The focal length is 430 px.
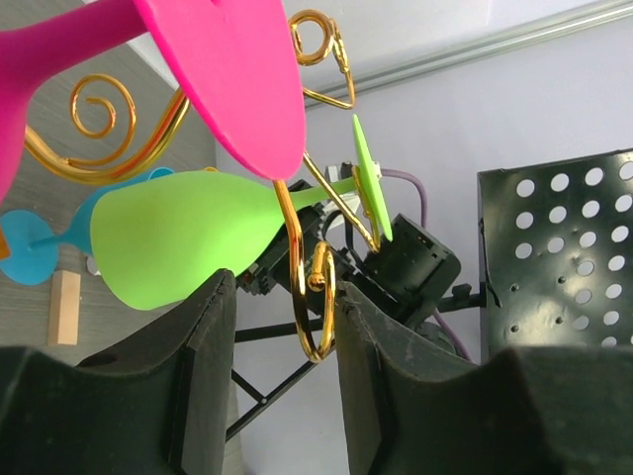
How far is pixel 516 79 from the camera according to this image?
83.1cm

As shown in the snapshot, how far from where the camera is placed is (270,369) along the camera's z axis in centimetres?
82.3

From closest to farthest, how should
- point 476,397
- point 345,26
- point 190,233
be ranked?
1. point 476,397
2. point 190,233
3. point 345,26

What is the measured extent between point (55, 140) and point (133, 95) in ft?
0.669

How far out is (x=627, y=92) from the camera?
778 millimetres

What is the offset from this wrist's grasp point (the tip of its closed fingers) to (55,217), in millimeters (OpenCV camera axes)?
(-273, -41, 300)

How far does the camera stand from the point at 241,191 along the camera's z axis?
25.6 centimetres

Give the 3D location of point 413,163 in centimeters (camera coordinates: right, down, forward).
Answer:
(19.0, -14.4, 84.8)

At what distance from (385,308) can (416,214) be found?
483 millimetres

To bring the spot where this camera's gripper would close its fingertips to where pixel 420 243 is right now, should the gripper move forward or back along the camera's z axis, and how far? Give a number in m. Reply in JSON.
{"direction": "forward", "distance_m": 0.204}

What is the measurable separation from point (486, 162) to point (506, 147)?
1.80 inches

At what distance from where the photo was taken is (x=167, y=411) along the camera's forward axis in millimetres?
62

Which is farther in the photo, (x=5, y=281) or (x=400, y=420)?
(x=5, y=281)

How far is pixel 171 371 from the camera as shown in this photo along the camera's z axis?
6.7 centimetres

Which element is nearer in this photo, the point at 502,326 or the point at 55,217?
the point at 55,217

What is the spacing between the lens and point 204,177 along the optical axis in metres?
0.259

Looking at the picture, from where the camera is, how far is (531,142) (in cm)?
80.2

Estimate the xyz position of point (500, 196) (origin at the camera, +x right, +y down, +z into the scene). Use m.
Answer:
(0.229, -0.051, 0.541)

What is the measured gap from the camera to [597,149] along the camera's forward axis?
77.2cm

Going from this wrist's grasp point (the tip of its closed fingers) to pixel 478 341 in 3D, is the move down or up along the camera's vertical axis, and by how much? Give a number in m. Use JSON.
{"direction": "down", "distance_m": 0.142}

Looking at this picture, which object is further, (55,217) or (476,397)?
(55,217)

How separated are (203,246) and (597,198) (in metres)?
0.533

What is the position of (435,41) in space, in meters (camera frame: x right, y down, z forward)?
(0.227, -0.375, 0.824)

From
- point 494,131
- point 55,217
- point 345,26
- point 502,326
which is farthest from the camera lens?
point 494,131

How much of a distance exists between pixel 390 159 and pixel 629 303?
45.5 cm

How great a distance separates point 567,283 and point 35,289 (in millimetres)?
653

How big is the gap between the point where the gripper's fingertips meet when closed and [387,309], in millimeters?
236
